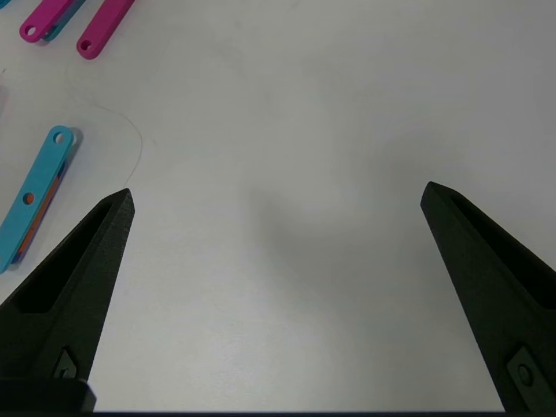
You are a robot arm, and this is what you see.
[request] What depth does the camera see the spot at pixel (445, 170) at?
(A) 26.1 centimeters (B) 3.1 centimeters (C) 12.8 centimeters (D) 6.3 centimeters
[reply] A
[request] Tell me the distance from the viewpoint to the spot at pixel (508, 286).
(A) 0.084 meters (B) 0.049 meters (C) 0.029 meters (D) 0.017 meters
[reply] A
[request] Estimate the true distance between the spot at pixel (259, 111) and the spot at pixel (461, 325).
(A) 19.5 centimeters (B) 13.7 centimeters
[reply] A
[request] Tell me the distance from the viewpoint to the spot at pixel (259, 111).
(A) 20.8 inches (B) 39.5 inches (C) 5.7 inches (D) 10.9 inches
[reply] D
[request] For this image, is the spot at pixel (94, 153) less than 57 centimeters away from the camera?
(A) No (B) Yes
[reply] B
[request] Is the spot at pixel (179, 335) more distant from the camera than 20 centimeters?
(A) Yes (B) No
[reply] A
